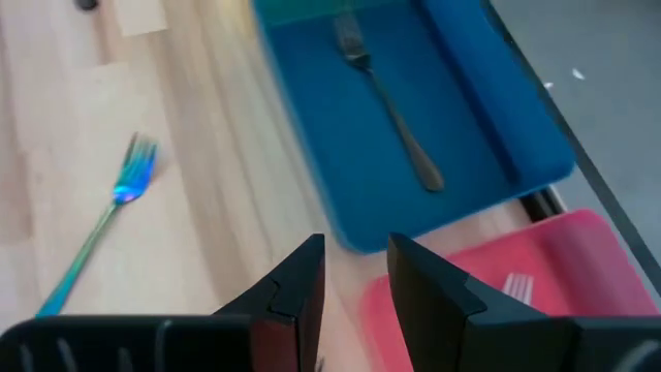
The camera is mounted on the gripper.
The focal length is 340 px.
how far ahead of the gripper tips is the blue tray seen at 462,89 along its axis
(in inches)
9.5 inches from the fingertips.
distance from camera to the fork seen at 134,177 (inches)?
The depth is 10.5 inches.
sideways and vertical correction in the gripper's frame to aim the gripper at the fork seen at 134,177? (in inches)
In the tool frame, pointing the fingers straight at the fork seen at 134,177 calls for a shift of 6.5 inches left and 1.2 inches down.
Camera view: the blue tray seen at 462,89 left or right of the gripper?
For the blue tray seen at 462,89, it's right.
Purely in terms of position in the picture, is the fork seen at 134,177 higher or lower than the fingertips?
The fork seen at 134,177 is higher in the picture.
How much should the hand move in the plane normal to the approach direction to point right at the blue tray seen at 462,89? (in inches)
The gripper should go 4.7 inches right and 1.2 inches up.
